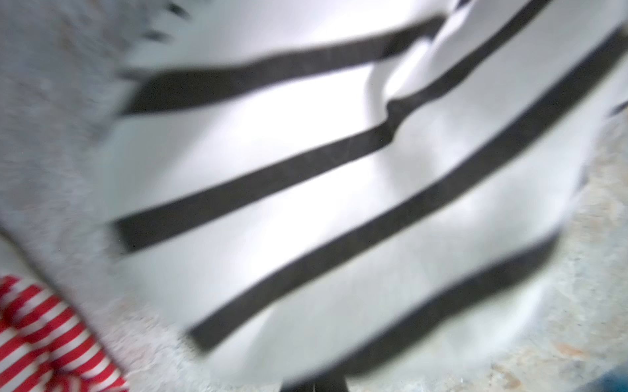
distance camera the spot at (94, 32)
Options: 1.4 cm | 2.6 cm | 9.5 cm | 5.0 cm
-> 9.5 cm
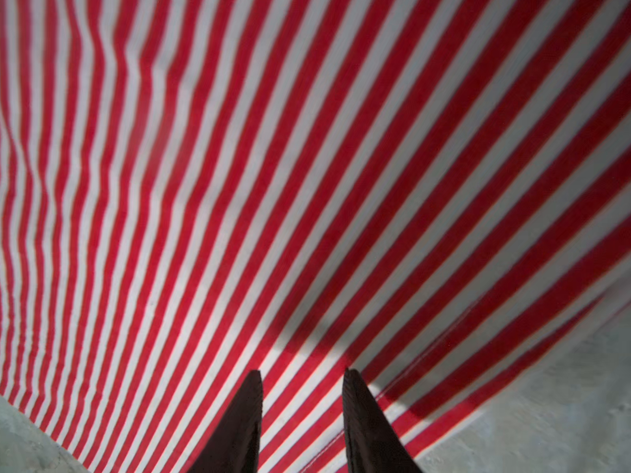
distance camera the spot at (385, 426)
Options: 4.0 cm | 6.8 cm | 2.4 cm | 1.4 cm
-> 6.8 cm
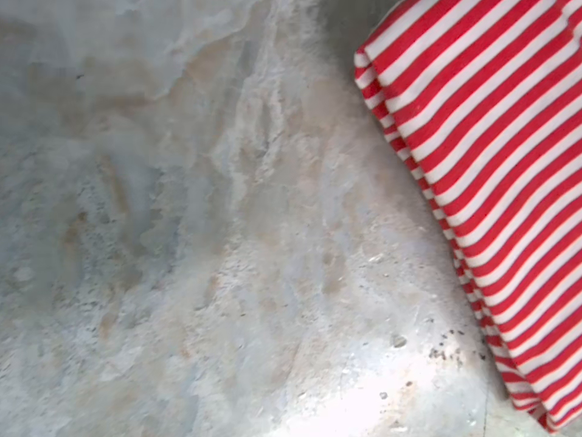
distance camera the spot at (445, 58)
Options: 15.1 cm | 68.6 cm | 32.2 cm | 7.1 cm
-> 15.1 cm
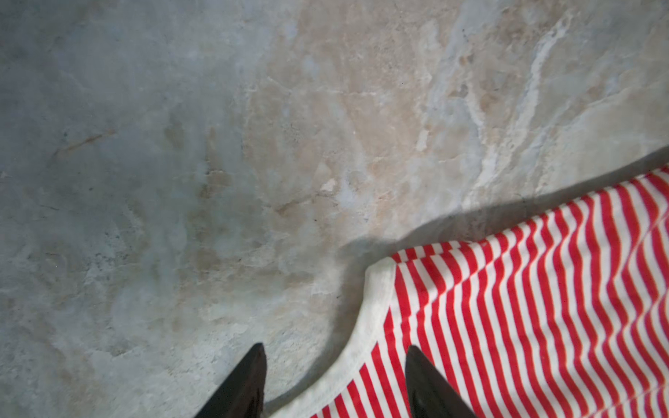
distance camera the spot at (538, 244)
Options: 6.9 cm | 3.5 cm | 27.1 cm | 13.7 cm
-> 13.7 cm
